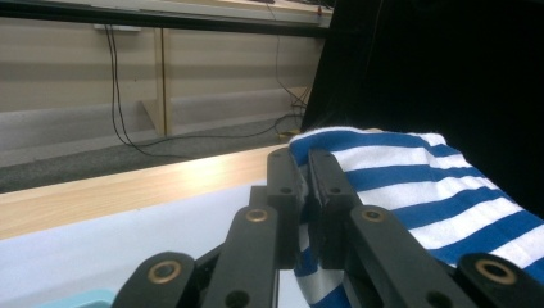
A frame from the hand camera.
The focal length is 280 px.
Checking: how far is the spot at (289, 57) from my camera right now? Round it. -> 1.6m
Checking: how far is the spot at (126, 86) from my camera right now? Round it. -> 1.3m
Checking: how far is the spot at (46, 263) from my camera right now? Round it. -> 0.3m
